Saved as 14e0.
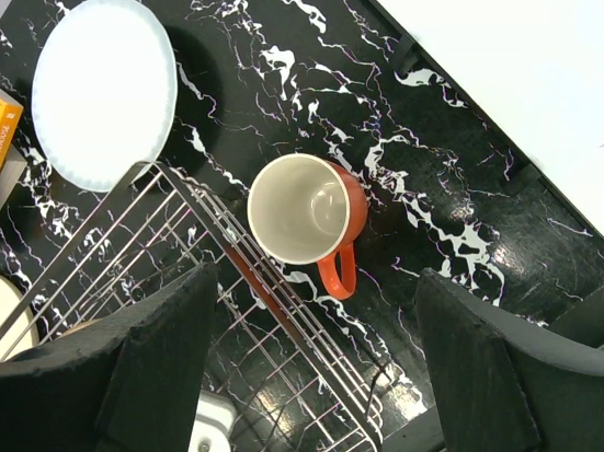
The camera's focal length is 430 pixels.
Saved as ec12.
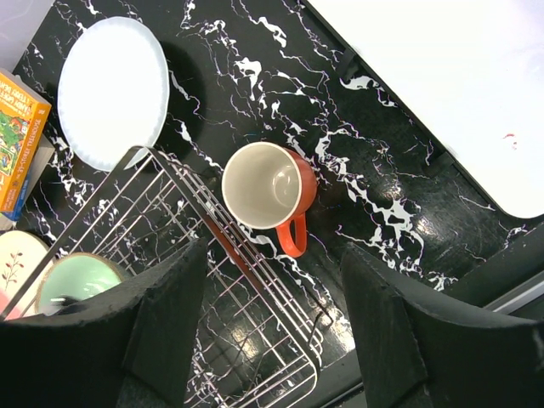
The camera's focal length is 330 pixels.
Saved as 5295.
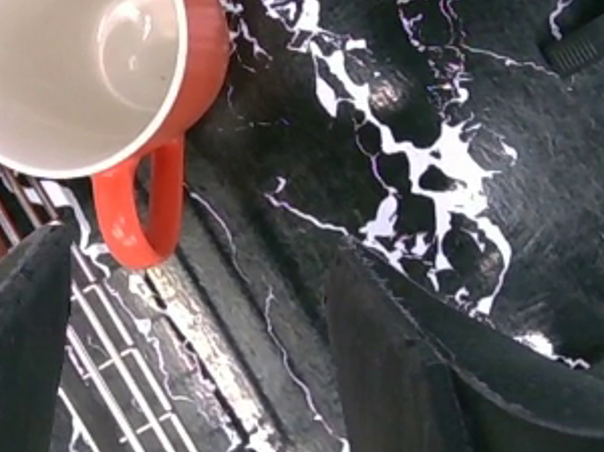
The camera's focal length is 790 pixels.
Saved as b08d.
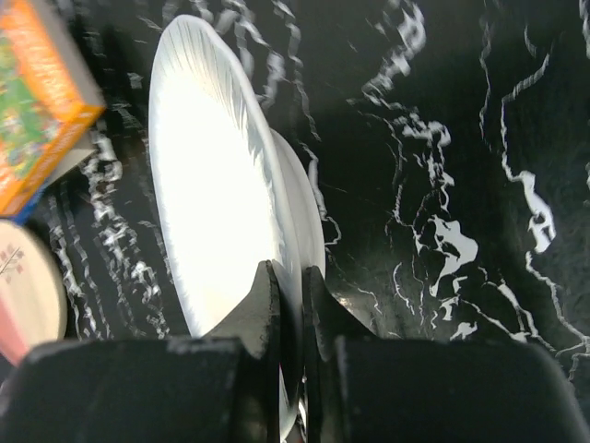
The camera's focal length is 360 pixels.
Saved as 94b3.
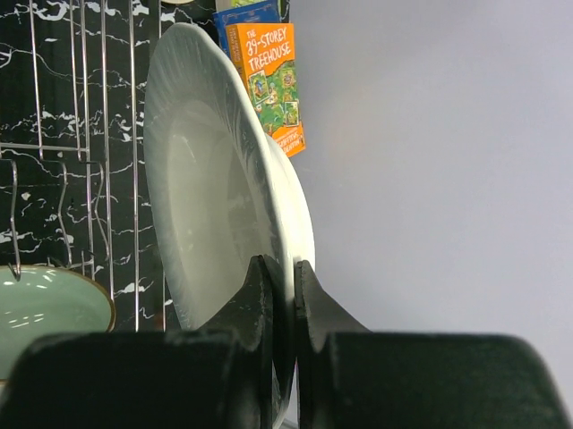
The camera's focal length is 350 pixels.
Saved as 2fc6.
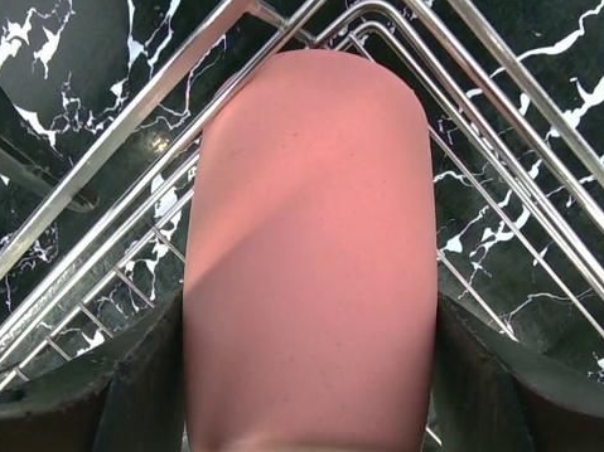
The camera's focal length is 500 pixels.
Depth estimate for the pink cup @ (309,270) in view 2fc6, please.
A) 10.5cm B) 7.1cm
A)

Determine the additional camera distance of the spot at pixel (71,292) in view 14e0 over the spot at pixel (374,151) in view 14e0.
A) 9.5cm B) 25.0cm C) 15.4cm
C)

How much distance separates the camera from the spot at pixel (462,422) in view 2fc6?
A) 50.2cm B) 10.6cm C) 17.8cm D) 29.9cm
B)

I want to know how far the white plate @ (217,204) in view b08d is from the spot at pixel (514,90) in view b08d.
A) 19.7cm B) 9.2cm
A)

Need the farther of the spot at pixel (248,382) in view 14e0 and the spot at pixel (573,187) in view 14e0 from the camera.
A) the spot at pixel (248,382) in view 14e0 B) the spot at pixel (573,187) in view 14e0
A)

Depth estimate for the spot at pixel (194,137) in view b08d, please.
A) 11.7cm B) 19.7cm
B)

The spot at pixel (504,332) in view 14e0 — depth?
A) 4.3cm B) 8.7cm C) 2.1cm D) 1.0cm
B)

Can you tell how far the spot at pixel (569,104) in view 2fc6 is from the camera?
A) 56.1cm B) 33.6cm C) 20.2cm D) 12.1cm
C)

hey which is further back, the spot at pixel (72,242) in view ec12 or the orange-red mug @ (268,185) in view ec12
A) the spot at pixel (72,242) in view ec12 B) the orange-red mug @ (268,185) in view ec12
A)

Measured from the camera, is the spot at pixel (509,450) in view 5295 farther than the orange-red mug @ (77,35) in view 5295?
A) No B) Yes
A)

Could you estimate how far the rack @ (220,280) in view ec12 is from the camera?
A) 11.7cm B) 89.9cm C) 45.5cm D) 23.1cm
C)

